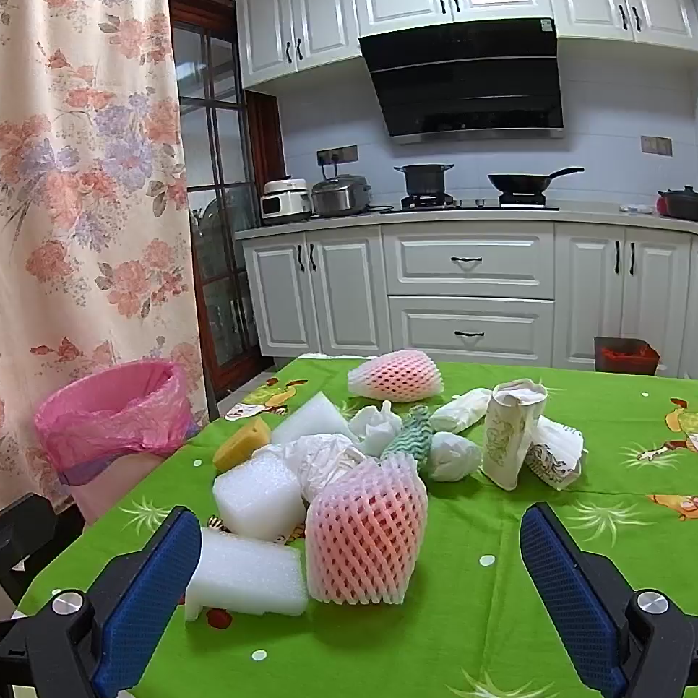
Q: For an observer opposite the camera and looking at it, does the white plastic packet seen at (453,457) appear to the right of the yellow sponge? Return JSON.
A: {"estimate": "no"}
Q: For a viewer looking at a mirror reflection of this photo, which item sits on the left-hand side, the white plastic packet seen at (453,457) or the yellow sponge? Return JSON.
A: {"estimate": "the white plastic packet"}
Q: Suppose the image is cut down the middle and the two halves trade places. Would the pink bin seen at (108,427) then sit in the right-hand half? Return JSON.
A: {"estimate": "yes"}
